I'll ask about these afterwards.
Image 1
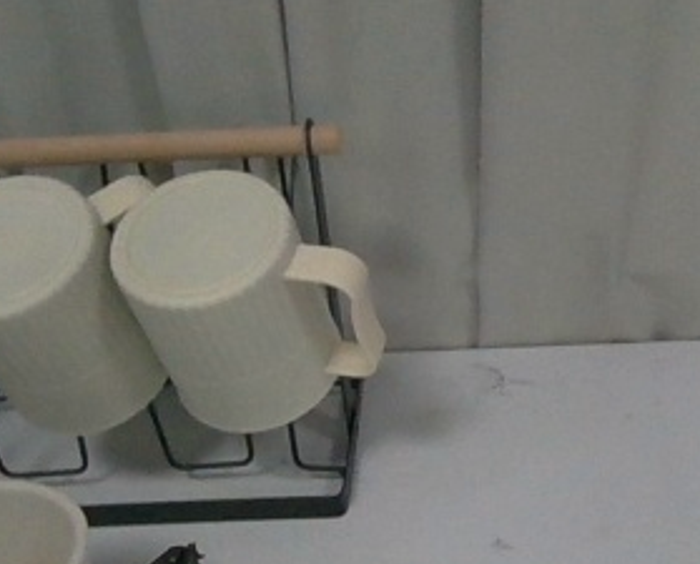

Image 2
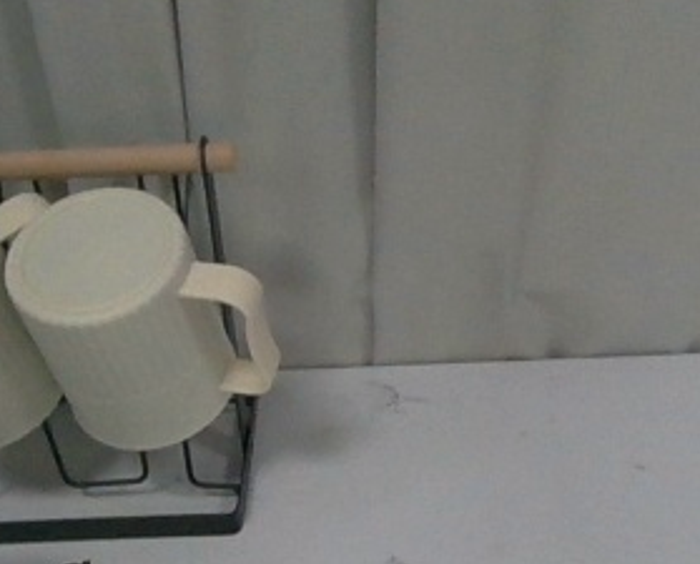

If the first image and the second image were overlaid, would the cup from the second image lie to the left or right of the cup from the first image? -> left
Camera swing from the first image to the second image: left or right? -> right
